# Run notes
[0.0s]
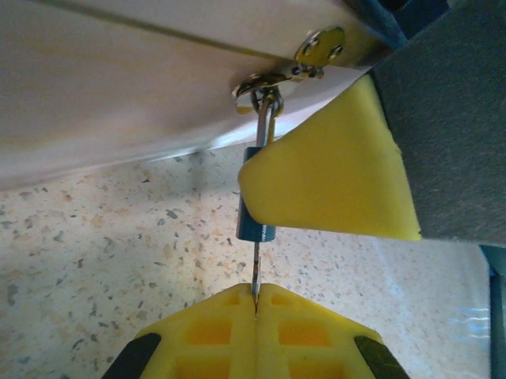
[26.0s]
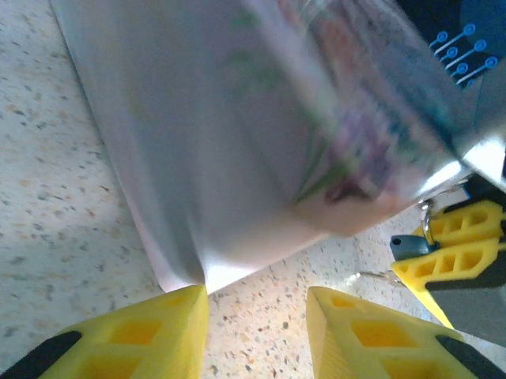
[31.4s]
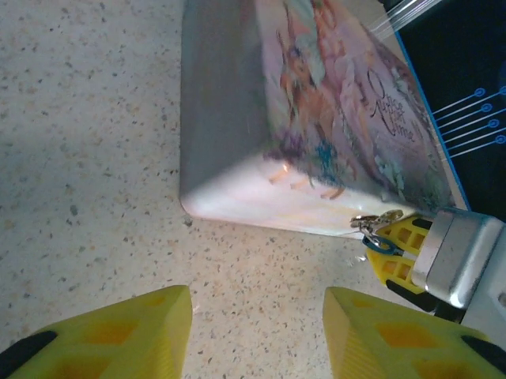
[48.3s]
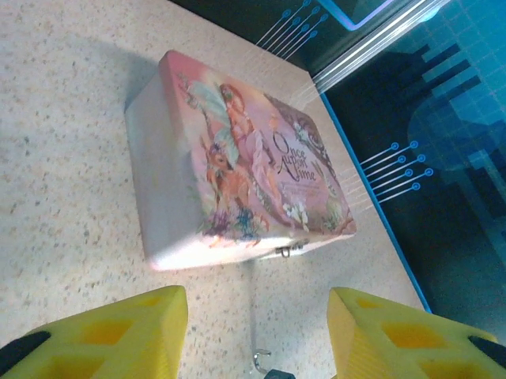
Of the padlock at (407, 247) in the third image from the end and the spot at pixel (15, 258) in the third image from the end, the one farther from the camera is the padlock at (407, 247) in the third image from the end.
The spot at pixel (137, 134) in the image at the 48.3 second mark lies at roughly 286mm from the camera.
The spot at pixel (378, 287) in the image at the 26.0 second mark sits 227mm from the camera.
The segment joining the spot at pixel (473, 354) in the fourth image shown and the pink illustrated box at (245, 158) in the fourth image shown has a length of 229mm.
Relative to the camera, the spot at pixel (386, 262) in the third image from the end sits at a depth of 252mm.
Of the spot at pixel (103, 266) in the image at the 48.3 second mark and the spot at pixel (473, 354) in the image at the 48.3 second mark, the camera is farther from the spot at pixel (103, 266) in the image at the 48.3 second mark.
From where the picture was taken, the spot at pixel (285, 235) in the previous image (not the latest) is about 247mm away.
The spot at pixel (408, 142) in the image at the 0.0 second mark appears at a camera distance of 64mm.
